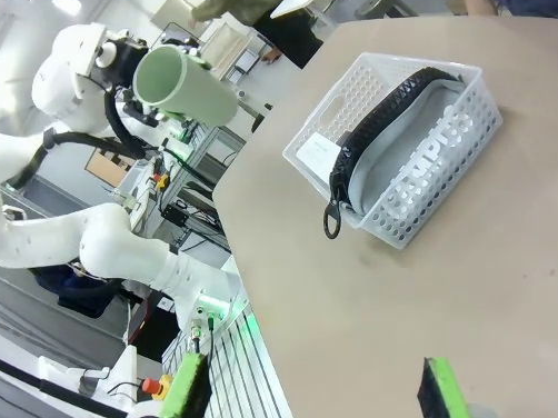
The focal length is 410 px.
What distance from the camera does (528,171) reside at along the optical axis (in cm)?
33.7

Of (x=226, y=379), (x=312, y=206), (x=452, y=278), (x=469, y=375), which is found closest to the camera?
(x=469, y=375)

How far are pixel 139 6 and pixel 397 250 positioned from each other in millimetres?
4438

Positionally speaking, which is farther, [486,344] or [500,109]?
[500,109]

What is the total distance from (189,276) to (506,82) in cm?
76.3

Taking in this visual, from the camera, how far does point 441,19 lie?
0.62 metres

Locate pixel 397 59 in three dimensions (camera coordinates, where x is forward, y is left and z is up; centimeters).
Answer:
(52.8, -16.4, 21.2)

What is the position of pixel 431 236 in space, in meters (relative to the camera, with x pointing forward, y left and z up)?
(0.419, -0.166, -0.028)

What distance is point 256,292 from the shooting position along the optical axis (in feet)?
2.34

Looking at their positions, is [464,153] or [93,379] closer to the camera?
[464,153]

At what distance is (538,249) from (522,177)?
0.08 m

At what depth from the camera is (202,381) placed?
12.2 centimetres

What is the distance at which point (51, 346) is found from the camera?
9.186 ft

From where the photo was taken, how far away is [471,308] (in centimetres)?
32.7

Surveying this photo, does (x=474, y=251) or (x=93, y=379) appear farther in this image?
(x=93, y=379)

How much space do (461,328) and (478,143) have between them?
0.20 m

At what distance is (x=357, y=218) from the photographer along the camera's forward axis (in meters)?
0.42

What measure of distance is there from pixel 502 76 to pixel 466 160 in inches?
5.30

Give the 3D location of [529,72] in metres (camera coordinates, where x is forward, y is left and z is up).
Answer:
(0.387, -0.285, 0.163)

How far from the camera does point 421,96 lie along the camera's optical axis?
0.40 meters

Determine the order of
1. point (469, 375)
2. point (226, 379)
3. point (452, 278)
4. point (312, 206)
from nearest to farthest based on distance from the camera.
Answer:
point (469, 375) → point (452, 278) → point (312, 206) → point (226, 379)

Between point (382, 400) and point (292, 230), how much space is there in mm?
402

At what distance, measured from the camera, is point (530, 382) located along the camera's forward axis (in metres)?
0.24
